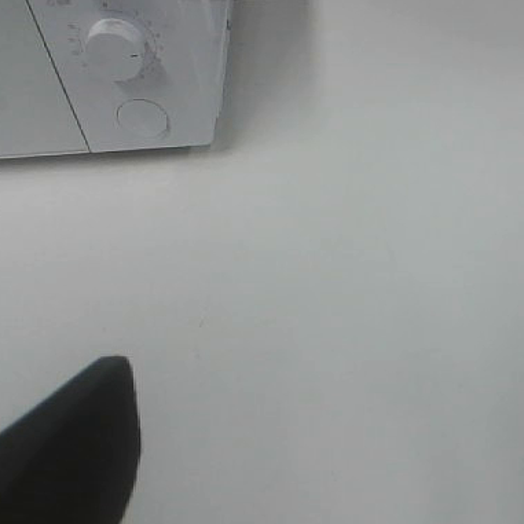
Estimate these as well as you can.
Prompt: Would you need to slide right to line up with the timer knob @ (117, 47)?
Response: No.

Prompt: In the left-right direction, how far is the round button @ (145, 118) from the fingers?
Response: 13.9 cm to the left.

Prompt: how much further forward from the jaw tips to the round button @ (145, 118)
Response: Around 39.9 cm.

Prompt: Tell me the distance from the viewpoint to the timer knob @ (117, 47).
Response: Around 43.6 cm.

